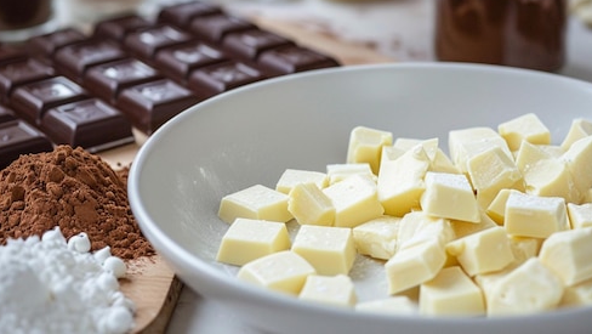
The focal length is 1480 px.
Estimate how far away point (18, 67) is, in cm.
82.3
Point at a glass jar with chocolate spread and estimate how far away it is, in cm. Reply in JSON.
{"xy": [491, 13], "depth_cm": 83.1}
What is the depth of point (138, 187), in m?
0.611
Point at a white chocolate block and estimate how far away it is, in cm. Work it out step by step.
Pixel: (278, 272)
Opposite edges: (238, 272), (314, 272)
Apparent span = 314 - 238 = 76 px
True span: about 3.0 cm
Depth = focal length * true span / apparent span = 1480 * 3.0 / 76 = 58.4 cm
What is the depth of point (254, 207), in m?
0.639
